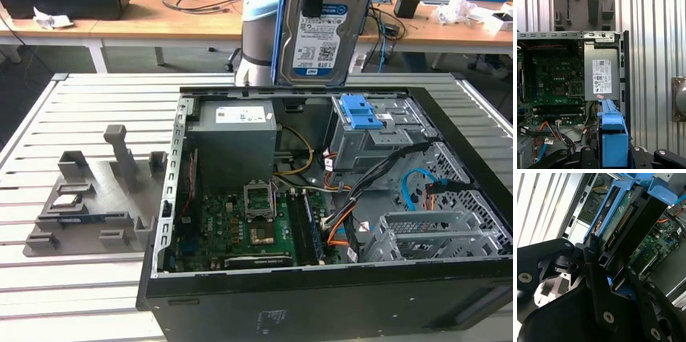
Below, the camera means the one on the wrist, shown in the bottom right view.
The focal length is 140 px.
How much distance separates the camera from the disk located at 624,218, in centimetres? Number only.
12.1
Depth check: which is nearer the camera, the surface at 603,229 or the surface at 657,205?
surface at 657,205
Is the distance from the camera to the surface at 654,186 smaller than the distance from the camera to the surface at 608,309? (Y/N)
N
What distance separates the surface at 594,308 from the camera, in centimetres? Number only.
6.5
